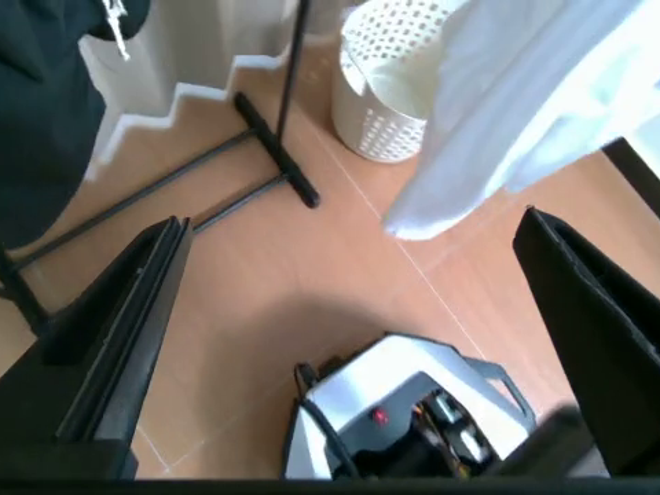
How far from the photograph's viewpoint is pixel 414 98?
1.452m

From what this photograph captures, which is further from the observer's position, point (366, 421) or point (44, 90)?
point (366, 421)

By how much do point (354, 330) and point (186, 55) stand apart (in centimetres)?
86.2

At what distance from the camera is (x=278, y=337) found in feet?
3.931

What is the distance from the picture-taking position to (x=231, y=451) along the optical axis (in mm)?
1108

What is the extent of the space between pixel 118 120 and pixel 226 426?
868 millimetres

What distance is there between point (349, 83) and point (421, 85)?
44.5cm

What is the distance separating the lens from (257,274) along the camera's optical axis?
122.9cm

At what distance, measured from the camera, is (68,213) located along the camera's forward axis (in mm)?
1164

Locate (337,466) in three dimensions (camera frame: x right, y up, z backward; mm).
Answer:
(14, -461, -940)

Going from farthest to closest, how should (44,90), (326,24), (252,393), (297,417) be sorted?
(326,24), (252,393), (297,417), (44,90)

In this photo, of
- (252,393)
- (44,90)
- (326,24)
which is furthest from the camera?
(326,24)

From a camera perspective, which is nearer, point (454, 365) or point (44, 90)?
point (44, 90)

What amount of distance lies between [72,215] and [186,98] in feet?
1.537

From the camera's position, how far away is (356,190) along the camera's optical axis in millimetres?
1354

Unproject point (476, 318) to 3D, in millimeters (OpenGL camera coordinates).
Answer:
(425, -207, -1322)

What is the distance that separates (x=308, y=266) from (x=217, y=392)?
41.0 centimetres

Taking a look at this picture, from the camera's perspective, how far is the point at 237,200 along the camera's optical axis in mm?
1268

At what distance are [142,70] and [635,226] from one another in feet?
5.240

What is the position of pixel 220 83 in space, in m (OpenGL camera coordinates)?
(-0.322, 0.481, -1.306)

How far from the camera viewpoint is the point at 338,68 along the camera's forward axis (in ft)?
3.653

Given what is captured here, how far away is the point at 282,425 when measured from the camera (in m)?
1.146

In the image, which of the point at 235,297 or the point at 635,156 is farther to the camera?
the point at 635,156
